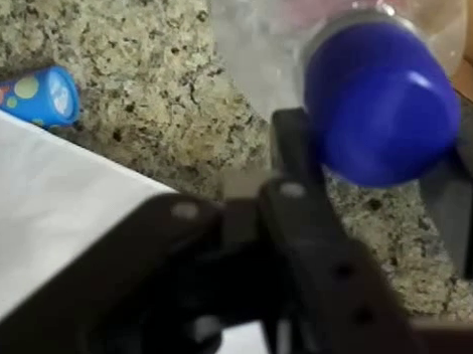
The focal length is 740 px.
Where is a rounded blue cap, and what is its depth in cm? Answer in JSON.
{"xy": [380, 99], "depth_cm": 14.8}
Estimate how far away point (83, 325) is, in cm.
9.3
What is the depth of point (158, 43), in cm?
43.2
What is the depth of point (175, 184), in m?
0.479
